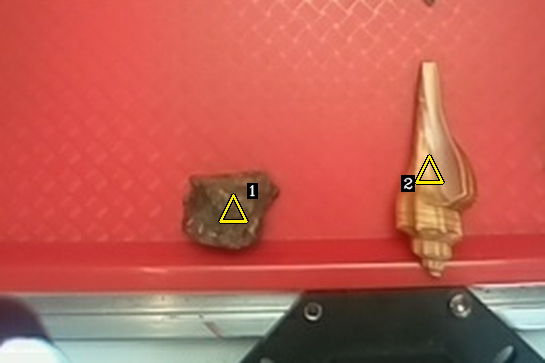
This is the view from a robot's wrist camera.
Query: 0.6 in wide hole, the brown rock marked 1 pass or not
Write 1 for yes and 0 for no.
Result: 0
